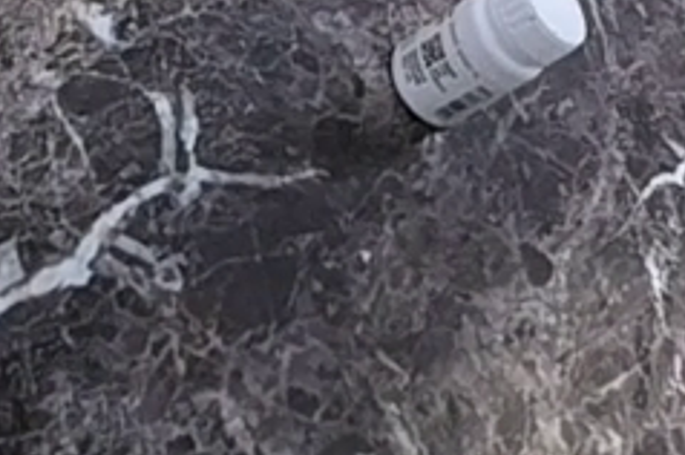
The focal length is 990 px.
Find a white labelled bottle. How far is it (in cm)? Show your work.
Pixel: (522, 21)
Edge pixels: (463, 2), (511, 88)
Size in pixels = √((511 - 463)² + (88 - 2)²) = 98 px
Real size ≈ 3.0 cm
Depth = focal length · real size / size in pixels = 990 · 3.0 / 98 = 30.3 cm
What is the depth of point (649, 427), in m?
0.36
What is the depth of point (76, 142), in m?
0.23
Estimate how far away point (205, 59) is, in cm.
26.2
